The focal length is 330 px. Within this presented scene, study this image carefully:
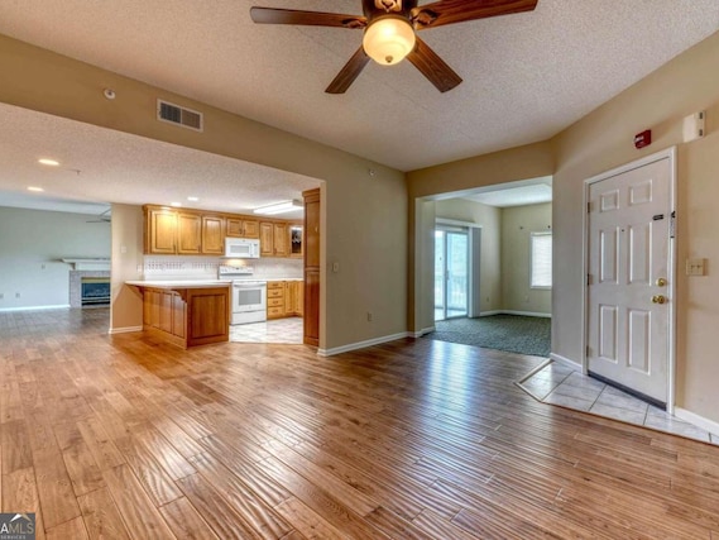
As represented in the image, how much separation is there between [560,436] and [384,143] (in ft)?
11.8

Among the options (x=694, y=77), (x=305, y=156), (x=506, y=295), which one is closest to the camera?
(x=694, y=77)

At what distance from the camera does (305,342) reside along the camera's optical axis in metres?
4.99

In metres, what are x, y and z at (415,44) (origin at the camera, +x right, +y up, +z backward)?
(0.29, 1.19, -1.74)

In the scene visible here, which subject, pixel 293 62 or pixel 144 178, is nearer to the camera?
pixel 293 62

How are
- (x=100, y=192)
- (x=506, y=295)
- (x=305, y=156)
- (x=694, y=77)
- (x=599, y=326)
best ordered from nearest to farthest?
1. (x=694, y=77)
2. (x=599, y=326)
3. (x=305, y=156)
4. (x=100, y=192)
5. (x=506, y=295)

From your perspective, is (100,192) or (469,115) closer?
(469,115)

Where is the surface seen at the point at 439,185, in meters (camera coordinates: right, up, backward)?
(1.25, 1.33, -5.20)

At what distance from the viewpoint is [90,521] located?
1.50 meters

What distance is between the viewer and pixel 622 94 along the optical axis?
120 inches

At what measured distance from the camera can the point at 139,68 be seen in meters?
2.63

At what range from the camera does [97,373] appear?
11.9 feet

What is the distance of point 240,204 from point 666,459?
6.27 m

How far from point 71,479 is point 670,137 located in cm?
473

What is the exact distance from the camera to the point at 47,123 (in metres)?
2.61

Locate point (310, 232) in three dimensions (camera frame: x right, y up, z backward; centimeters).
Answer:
(-73, 56, -489)

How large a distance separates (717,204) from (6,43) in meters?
5.10

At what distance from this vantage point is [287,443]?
7.28 feet

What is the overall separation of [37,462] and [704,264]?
15.2ft

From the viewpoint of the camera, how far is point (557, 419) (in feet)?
8.45

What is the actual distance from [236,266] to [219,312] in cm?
273

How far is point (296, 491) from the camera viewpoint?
5.69 feet

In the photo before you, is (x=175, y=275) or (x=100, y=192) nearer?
(x=100, y=192)
